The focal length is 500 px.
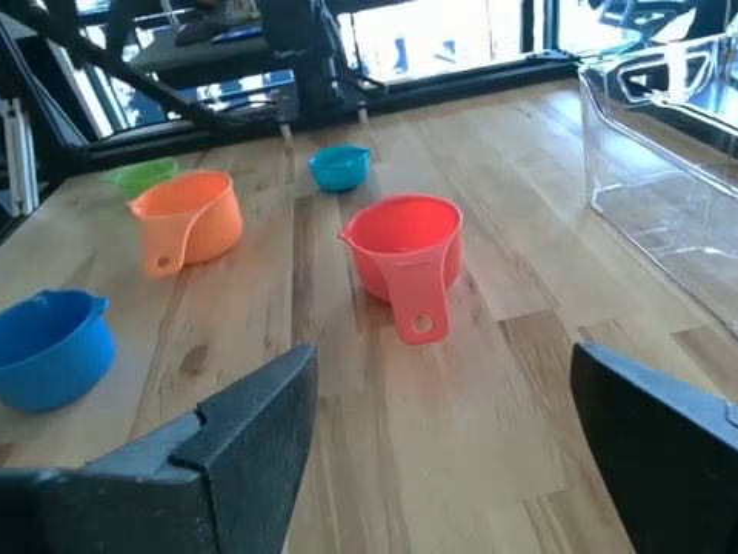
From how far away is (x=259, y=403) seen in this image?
76 millimetres

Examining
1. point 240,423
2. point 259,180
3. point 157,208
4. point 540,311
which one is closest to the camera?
point 240,423

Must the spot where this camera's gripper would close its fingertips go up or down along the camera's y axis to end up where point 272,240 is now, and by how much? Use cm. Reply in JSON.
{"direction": "up", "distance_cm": 5.1}

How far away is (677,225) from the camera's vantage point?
362mm

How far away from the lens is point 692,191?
396 millimetres

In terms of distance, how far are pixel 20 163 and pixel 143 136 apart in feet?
0.525

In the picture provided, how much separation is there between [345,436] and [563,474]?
111 millimetres

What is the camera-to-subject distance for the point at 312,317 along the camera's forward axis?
0.353 m

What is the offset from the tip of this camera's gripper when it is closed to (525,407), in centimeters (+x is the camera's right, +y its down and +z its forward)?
(6.4, 4.9, 14.9)

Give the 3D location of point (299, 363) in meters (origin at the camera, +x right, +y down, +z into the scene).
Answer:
(-0.013, 0.016, 0.094)

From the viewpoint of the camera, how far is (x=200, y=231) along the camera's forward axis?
1.376ft

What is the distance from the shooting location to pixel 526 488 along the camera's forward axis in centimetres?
22.1

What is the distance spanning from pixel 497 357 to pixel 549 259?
109mm

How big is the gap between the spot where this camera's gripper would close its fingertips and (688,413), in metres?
0.048

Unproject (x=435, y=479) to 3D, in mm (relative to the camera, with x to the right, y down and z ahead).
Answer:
(32, 96, 234)

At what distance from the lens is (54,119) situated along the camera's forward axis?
2.200 ft

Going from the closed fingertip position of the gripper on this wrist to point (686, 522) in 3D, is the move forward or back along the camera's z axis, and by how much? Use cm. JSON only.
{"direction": "back", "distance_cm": 4.1}

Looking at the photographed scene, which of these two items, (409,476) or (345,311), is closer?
(409,476)

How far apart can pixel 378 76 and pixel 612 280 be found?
0.575 meters

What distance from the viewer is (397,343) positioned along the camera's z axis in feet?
1.034

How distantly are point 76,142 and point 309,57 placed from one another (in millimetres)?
345

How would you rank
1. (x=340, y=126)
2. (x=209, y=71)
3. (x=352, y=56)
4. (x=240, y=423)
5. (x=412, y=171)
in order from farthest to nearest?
(x=209, y=71)
(x=352, y=56)
(x=340, y=126)
(x=412, y=171)
(x=240, y=423)

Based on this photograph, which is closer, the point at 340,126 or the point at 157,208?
the point at 157,208

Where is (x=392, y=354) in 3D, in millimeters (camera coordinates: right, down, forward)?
(15, 48, 308)

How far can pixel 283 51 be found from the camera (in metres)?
0.653

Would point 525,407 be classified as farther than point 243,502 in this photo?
Yes

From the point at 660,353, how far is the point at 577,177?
9.16 inches
